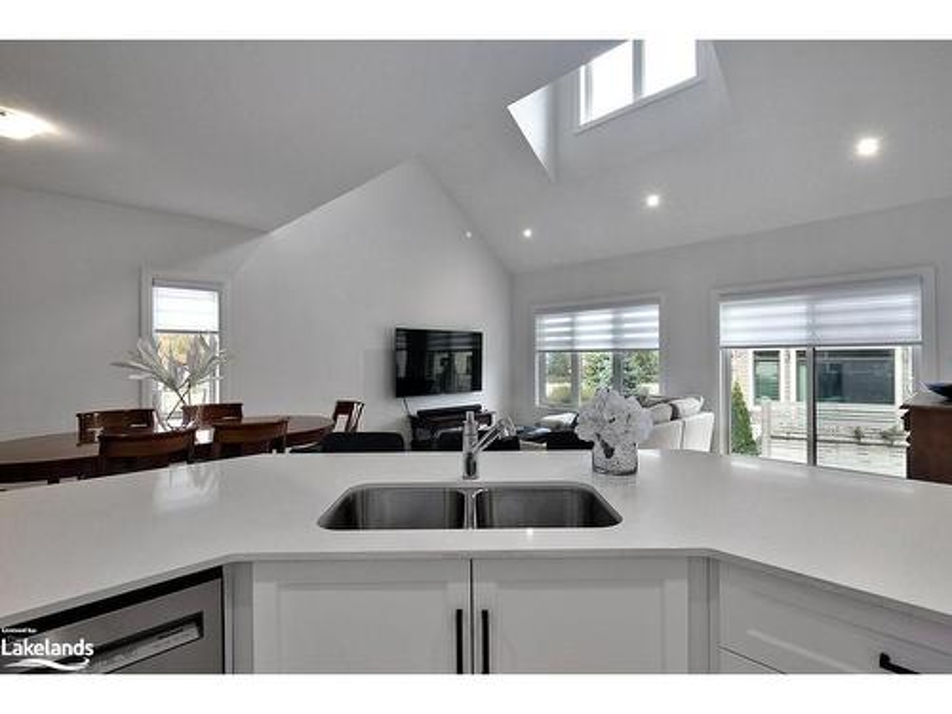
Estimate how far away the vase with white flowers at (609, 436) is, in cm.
153.2
